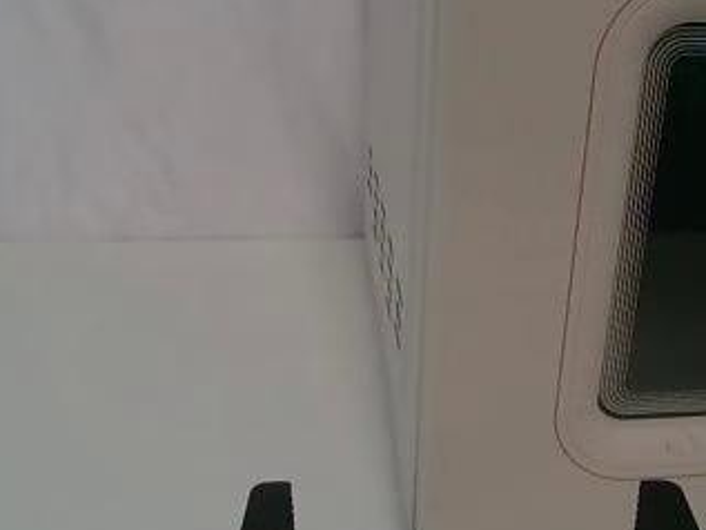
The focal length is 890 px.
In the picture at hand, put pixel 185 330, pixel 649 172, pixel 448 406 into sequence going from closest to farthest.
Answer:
pixel 649 172
pixel 448 406
pixel 185 330

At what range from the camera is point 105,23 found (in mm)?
511

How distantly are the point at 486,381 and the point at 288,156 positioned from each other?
1.042ft

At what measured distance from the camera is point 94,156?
54.9 centimetres

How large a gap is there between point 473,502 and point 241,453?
13.5 cm

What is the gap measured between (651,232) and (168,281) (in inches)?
13.25

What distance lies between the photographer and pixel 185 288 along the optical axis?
0.518 meters

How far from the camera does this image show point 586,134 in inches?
9.08

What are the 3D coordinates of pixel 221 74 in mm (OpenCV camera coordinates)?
(-78, -115, 529)

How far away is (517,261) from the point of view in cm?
24.8

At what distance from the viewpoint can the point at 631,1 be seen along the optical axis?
213 millimetres

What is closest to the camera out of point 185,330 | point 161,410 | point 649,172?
point 649,172

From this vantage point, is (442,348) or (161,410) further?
(161,410)

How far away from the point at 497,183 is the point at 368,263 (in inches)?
12.30

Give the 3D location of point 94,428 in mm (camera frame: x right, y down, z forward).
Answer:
(-114, 72, 406)

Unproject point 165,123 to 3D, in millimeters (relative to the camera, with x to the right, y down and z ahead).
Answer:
(-113, -87, 541)

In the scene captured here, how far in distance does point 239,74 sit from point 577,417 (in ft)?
1.091

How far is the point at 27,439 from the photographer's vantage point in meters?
0.397

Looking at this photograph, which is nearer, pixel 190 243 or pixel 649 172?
pixel 649 172

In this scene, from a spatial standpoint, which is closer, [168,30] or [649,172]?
[649,172]

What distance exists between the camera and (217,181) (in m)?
0.561

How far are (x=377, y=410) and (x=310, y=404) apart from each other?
0.104 feet

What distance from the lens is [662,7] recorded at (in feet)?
0.703
